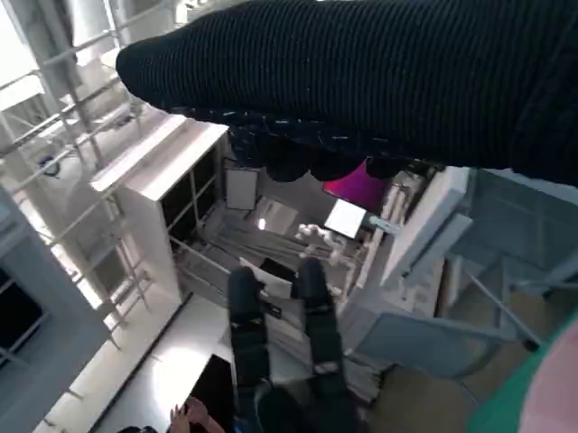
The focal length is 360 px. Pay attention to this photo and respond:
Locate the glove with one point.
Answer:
(379,81)

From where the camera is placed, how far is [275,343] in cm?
420.1
